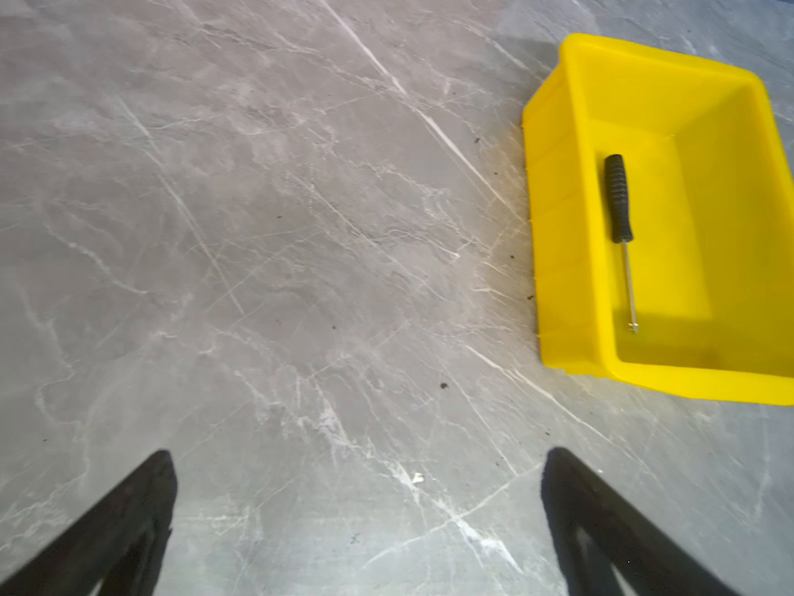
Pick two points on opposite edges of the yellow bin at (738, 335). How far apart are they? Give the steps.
Actual span ~ 24.5 cm
Edge pixels: (672, 53), (700, 398)
Span in the image = sqrt((700 - 672)**2 + (398 - 53)**2) = 346 px
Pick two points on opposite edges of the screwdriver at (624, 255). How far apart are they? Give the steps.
Actual span ~ 14.5 cm
Edge pixels: (613, 154), (633, 332)
Span in the image = sqrt((633 - 613)**2 + (332 - 154)**2) = 179 px
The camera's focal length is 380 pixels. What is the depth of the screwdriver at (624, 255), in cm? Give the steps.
Depth = focal length * actual span / span in the image = 380 * 14.5 / 179 = 30.8 cm
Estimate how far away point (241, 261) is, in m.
0.275
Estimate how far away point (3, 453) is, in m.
0.220
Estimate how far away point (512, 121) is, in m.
0.355
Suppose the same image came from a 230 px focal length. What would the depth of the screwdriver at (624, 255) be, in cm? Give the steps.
Depth = focal length * actual span / span in the image = 230 * 14.5 / 179 = 18.6 cm
